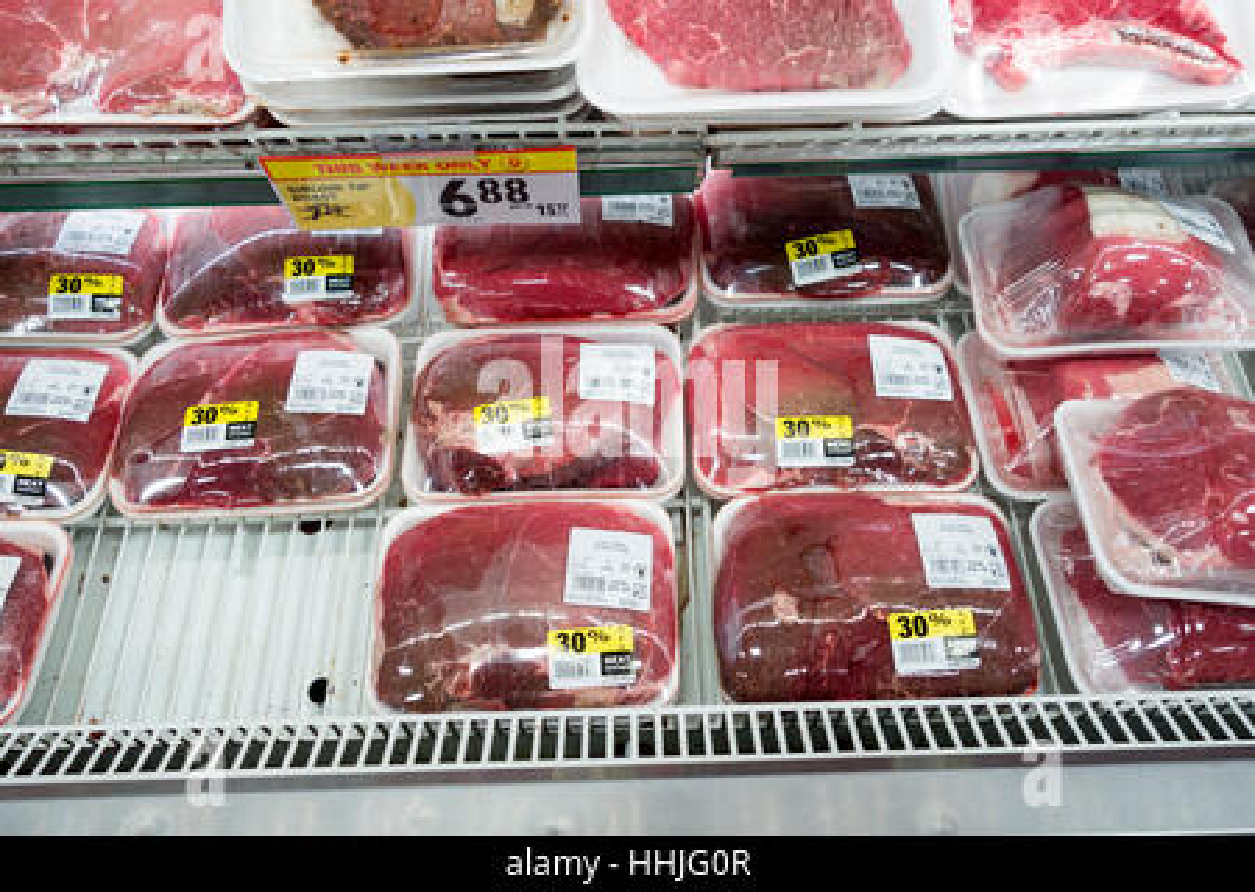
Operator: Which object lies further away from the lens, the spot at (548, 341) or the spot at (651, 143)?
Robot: spot at (548, 341)
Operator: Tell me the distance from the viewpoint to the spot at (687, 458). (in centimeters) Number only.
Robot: 86.3
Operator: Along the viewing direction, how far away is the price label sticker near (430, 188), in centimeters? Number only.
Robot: 66.1
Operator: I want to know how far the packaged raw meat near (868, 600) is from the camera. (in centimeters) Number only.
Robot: 73.0
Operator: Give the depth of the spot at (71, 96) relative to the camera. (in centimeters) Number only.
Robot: 66.9
